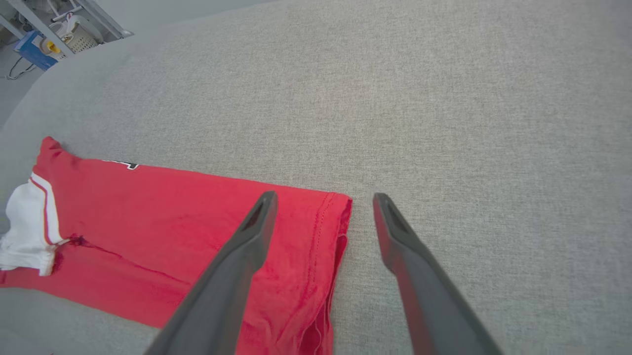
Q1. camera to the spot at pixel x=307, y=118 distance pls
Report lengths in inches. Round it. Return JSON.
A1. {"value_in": 9}

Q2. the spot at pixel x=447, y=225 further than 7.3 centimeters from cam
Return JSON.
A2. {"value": true}

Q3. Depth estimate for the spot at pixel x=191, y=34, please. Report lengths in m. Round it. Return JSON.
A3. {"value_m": 0.33}

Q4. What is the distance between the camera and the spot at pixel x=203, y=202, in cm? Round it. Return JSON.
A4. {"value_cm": 21}

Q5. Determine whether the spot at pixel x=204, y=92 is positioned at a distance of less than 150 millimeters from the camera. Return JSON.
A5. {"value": false}

